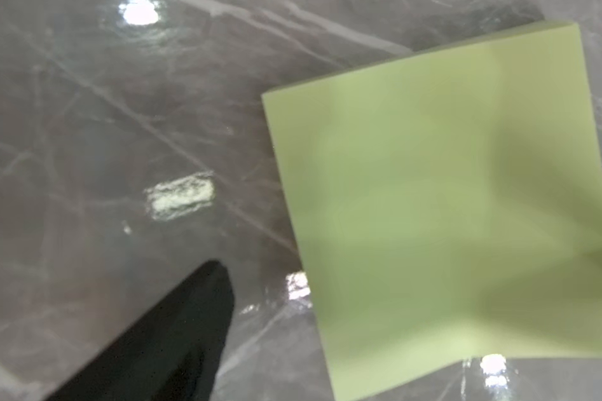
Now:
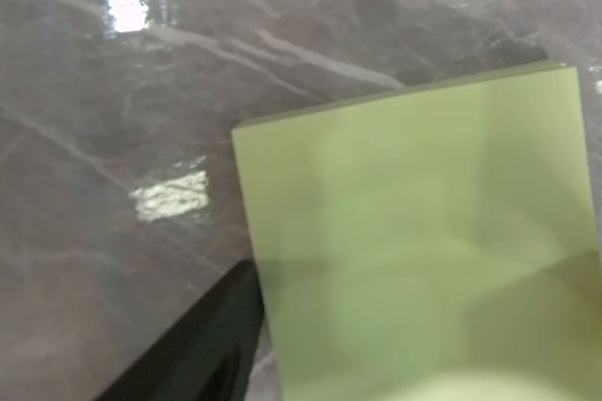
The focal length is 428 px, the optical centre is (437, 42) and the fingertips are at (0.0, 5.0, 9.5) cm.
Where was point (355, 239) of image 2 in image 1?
[377, 192]
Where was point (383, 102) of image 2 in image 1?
[400, 62]
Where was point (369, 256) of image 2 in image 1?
[388, 209]
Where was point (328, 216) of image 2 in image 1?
[352, 170]
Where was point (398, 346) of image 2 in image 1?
[419, 292]
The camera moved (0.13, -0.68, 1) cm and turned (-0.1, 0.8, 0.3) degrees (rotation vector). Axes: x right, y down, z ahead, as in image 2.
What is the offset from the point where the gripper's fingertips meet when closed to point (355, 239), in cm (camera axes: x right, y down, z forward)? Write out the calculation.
Same point in image 1: (377, 192)
Lens distortion: small
Without the rotation = (377, 192) rotated by (0.1, -0.8, -0.3) degrees = (372, 192)
Shift in y = 192 - 239 = -47 px
Pixels from centre = 192 - 42 = 150 px
Depth = (focal length · move down - pixels from centre · move ahead) / shift = (428 · (-0.68) - 150 · 1) / (-47) = (-291.04 - 150) / (-47) = -441.04 / (-47) = 9.4 cm
Right of the camera ≈ -1.8 cm
Down from the camera ≈ 4.1 cm
Offset = (right, down, depth) - fingertips = (-1.8, 4.1, 9.4) - (0.0, 5.0, 9.5) = (-1.8, -0.9, -0.1) cm
Is that point where the fingertips would close? yes
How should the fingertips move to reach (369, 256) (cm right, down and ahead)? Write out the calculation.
Same point in image 1: (388, 209)
Lens distortion: small
Without the rotation = (388, 209) rotated by (0.1, -0.8, -0.3) degrees = (383, 209)
Shift in y = 209 - 256 = -47 px
Pixels from centre = 209 - 42 = 167 px
Depth = (focal length · move down - pixels from centre · move ahead) / shift = (428 · (-0.68) - 167 · 1) / (-47) = (-291.04 - 167) / (-47) = -458.04 / (-47) = 9.7 cm
Right of the camera ≈ -1.5 cm
Down from the camera ≈ 4.6 cm
Offset = (right, down, depth) - fingertips = (-1.5, 4.6, 9.7) - (0.0, 5.0, 9.5) = (-1.5, -0.4, 0.2) cm
Is that point where the fingertips would close? yes
